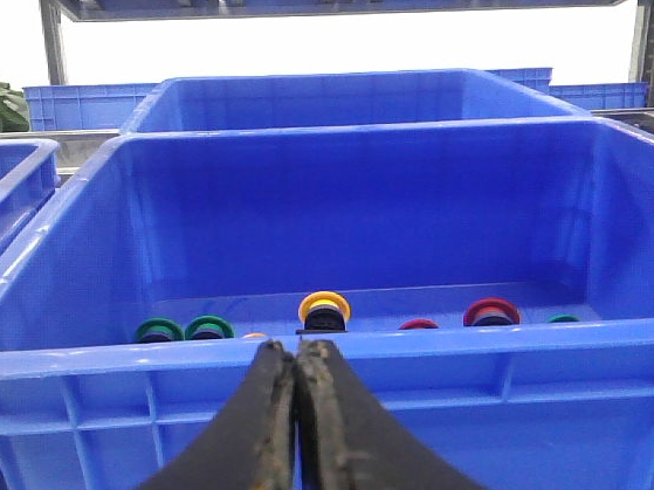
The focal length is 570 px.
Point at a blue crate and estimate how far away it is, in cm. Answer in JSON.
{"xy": [262, 102], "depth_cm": 79.5}
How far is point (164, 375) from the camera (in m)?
0.209
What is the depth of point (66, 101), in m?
1.462
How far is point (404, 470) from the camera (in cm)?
6.8
